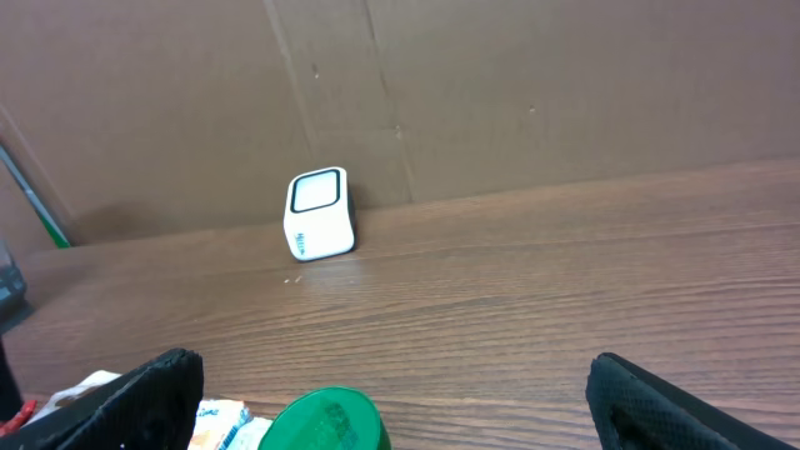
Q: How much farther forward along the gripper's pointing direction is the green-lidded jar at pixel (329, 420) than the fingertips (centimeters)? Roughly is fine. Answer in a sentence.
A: The remaining forward travel before the fingers are even with the green-lidded jar at pixel (329, 420) is 7 cm.
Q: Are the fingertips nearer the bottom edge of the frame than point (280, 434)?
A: No.
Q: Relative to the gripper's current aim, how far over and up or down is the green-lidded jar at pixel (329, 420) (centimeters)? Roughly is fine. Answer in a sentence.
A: The gripper is lined up with the green-lidded jar at pixel (329, 420) once it moves 3 cm left and 10 cm down.
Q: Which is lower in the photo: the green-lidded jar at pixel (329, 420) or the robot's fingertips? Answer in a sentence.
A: The green-lidded jar at pixel (329, 420) is lower in the photo.
